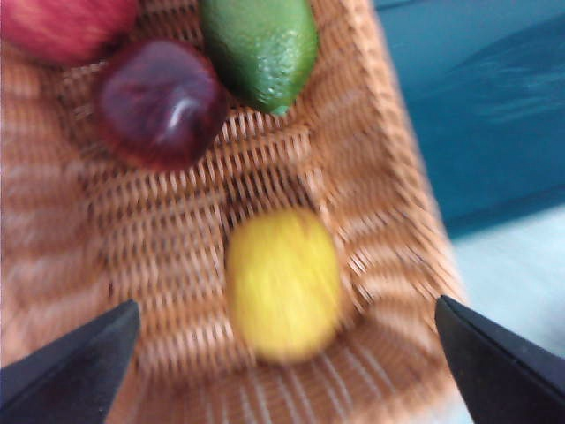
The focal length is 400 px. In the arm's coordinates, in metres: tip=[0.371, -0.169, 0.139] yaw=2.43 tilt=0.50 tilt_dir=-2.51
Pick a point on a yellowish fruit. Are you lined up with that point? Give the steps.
Yellowish fruit: pixel (284, 284)
Going straight down, the gripper lands at: (277, 294)
Offset right in the image ≈ 0.003 m
Offset up in the image ≈ 0.004 m
Image right, in the arm's axes = (cos(yaw), sin(yaw)) = (cos(2.43), sin(2.43)) = (-0.757, 0.653)
Image up, in the arm's axes = (-sin(yaw), cos(yaw)) = (-0.653, -0.757)
Move = offset right · image right + offset up · image up = 0.003 · (-0.757, 0.653) + 0.004 · (-0.653, -0.757) = (-0.005, -0.001) m
New position = tip + move = (0.371, -0.169) + (-0.005, -0.001) = (0.366, -0.170) m
Distance to move = √((-0.005)² + (-0.001)²) = 0.005 m
Lined up (within 0.02 m)? 0.005 < 0.02, so yes
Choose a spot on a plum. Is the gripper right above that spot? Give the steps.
Plum: pixel (159, 101)
Going straight down, the gripper lands at: (277, 294)
Offset right in the image ≈ -0.050 m
Offset up in the image ≈ 0.081 m
Image right, in the arm's axes = (cos(yaw), sin(yaw)) = (cos(2.43), sin(2.43)) = (-0.757, 0.653)
Image up, in the arm's axes = (-sin(yaw), cos(yaw)) = (-0.653, -0.757)
Move = offset right · image right + offset up · image up = -0.050 · (-0.757, 0.653) + 0.081 · (-0.653, -0.757) = (-0.015, -0.094) m
New position = tip + move = (0.371, -0.169) + (-0.015, -0.094) = (0.356, -0.263) m
Distance to move = √((-0.015)² + (-0.094)²) = 0.095 m
Lined up (within 0.02 m)? 0.095 ≥ 0.02, so no
